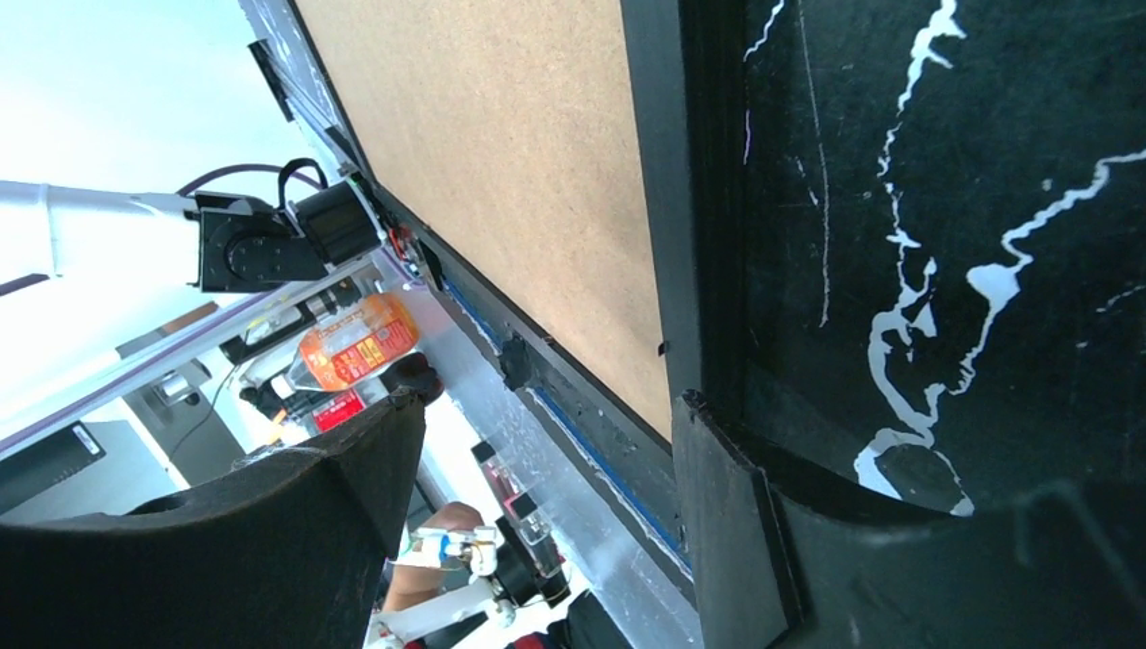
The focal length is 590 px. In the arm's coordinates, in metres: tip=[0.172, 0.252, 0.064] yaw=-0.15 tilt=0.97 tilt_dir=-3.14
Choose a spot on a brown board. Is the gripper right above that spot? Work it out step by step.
Brown board: pixel (479, 81)
Where the gripper would land: (655, 329)
Error right in the picture ≈ -0.094 m
Error up in the picture ≈ 0.023 m
Picture right, in the arm's axes = (cos(yaw), sin(yaw)) = (cos(-0.15), sin(-0.15)) = (0.989, -0.149)
Picture up, in the arm's axes = (-sin(yaw), cos(yaw)) = (0.149, 0.989)
Move = error right × picture right + error up × picture up = -0.094 × (0.989, -0.149) + 0.023 × (0.149, 0.989) = (-0.090, 0.037) m
Target = tip + move = (0.172, 0.252) + (-0.090, 0.037) = (0.082, 0.289) m
Distance to move = √((-0.090)² + 0.037²) = 0.097 m
Lined up (within 0.02 m)? 0.097 ≥ 0.02, so no
